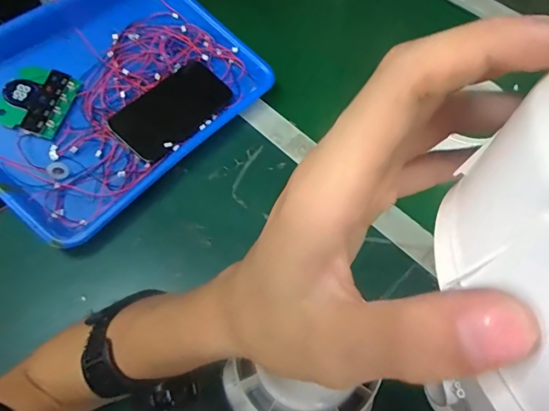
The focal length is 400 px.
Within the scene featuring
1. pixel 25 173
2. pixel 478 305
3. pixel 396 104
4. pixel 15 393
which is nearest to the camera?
pixel 478 305

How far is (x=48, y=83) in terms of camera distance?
1.613 ft

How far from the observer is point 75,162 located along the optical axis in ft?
1.576

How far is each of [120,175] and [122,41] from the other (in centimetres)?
18.9

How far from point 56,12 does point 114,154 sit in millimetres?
190

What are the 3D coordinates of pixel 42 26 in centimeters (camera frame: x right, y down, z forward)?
(-27.3, -21.4, 51.5)

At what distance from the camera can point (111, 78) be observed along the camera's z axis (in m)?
0.514

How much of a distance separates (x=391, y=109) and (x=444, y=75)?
16 mm

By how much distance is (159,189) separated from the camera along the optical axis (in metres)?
0.469

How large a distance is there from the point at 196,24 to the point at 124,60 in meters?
0.113

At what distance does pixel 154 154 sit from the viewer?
1.610ft

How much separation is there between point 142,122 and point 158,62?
0.093 meters

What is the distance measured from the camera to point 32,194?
0.453 meters

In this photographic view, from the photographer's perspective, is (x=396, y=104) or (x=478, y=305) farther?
(x=396, y=104)

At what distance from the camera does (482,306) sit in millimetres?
81

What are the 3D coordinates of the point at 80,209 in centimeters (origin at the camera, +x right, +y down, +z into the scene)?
(-20.9, 0.5, 46.6)

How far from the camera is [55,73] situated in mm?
496

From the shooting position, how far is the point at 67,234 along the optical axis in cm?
43.8

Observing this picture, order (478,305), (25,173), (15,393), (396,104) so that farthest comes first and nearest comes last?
(25,173) > (15,393) > (396,104) > (478,305)

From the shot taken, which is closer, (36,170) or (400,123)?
(400,123)

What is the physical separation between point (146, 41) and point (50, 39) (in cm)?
11.1

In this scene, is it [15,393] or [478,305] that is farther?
[15,393]

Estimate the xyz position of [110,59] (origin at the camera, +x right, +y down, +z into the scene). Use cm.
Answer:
(-19.8, -18.0, 52.2)
